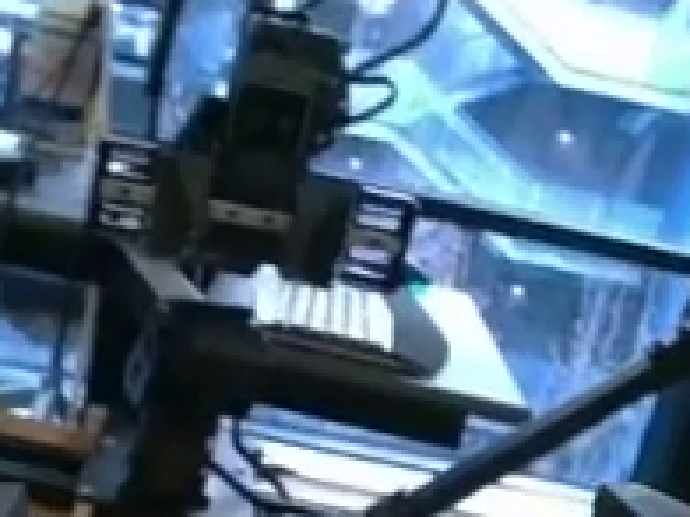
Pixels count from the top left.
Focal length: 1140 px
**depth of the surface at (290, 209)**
64.5 centimetres.

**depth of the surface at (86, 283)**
115.7 centimetres.

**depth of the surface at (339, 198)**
63.0 centimetres.

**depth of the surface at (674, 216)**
378.1 centimetres.

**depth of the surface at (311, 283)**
62.4 centimetres.

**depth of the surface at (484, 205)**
368.5 centimetres.

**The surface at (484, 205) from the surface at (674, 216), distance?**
61.6 centimetres.

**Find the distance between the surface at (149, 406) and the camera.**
78.2 centimetres.

